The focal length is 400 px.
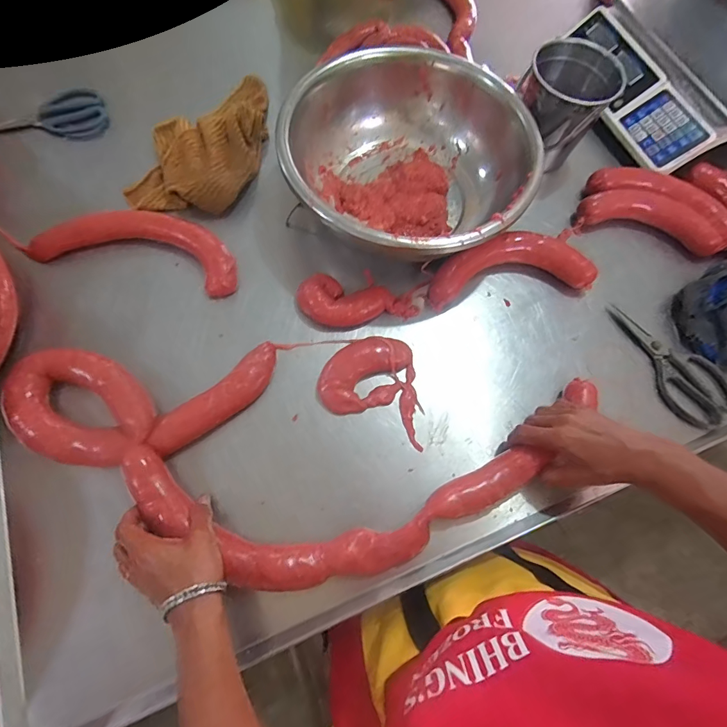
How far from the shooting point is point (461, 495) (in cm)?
46.2

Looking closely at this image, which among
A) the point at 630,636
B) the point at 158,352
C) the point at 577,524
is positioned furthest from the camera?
the point at 577,524

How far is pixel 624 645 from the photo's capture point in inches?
10.40

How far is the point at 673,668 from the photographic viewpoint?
0.763 feet

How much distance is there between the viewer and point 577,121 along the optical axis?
582 millimetres

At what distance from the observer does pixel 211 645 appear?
0.342m

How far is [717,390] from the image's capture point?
1.822 feet

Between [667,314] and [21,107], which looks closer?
[667,314]

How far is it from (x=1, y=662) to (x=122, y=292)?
43.1 centimetres

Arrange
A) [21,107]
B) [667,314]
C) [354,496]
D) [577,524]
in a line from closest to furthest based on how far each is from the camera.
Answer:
[354,496] → [667,314] → [21,107] → [577,524]

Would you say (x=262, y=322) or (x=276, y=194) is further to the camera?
(x=276, y=194)

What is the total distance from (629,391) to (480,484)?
0.867ft

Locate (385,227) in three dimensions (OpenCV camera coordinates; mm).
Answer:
(33, -204, 605)

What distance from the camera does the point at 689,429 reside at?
536 millimetres

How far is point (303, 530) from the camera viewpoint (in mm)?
463

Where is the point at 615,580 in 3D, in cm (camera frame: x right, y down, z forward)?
(80.2, 69.0, 127.9)

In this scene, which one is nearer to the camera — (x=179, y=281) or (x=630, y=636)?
(x=630, y=636)

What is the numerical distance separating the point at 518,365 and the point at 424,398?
14.3 cm

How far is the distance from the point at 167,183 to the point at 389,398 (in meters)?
0.449

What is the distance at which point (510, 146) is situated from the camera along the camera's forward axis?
1.856 ft

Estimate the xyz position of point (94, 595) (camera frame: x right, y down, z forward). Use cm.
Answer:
(-27.6, 23.8, 41.3)

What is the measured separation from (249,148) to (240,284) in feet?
0.711

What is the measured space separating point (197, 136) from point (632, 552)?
1563 millimetres
